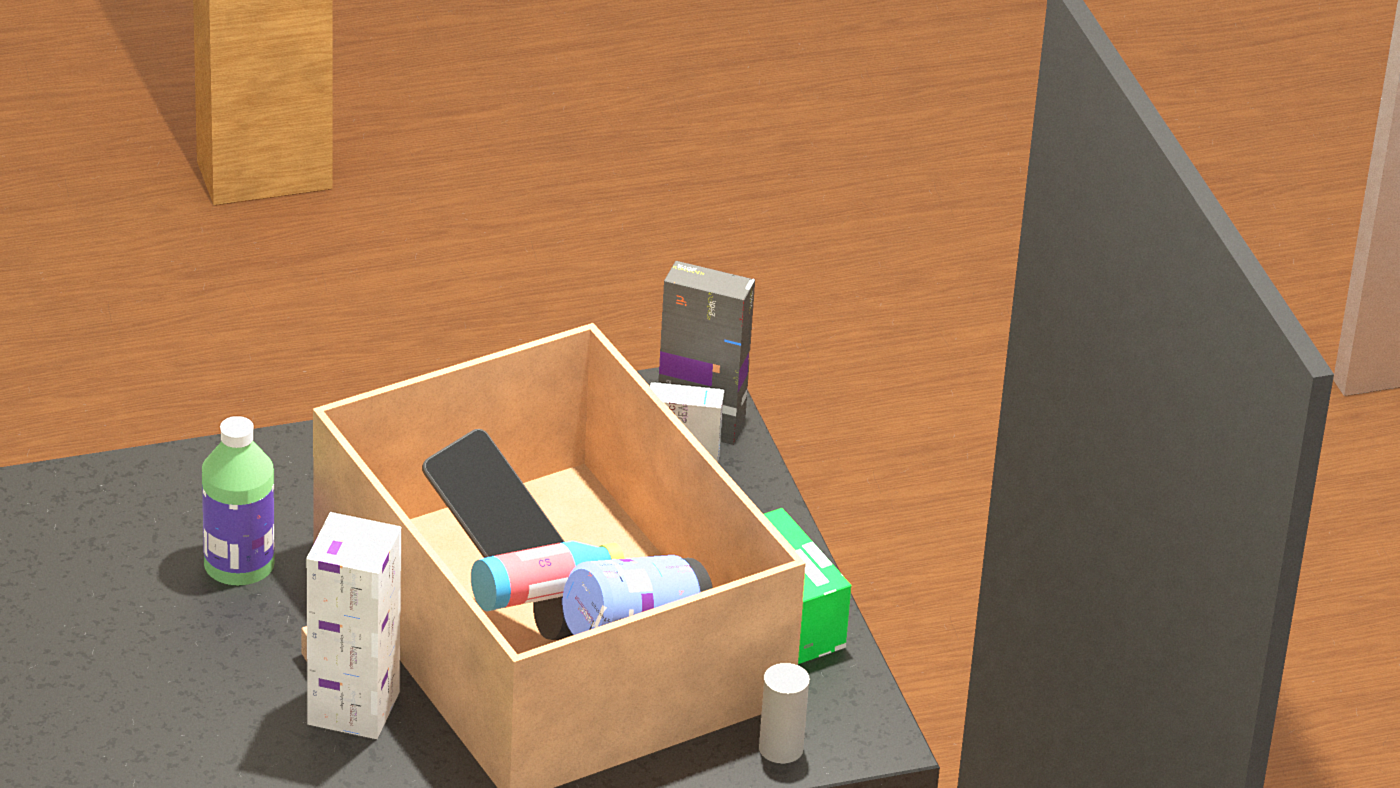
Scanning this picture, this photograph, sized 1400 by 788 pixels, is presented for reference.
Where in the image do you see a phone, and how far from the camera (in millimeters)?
(488,497), 4218 millimeters

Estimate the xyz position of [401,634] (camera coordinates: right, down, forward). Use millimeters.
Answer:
(-277, 223, 4228)

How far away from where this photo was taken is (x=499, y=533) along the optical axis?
4.21m

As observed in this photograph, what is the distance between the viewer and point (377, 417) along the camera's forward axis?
4307 millimetres

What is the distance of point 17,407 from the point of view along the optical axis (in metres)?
5.78

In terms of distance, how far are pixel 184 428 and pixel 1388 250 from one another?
5.072ft

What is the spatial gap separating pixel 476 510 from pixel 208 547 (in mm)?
281

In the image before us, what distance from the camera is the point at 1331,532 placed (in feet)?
18.74

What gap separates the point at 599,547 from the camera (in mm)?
4205

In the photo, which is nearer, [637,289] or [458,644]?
[458,644]

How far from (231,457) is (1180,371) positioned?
897mm

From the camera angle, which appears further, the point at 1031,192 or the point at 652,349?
the point at 652,349

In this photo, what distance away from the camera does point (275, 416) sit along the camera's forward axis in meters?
5.79

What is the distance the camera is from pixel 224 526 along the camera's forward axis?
4280mm

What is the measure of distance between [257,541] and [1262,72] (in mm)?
2608

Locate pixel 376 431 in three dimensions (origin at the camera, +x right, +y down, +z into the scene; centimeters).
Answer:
(-30.7, 3.6, 431.7)

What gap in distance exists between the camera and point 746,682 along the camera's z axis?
417.9cm

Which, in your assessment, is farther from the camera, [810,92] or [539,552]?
[810,92]
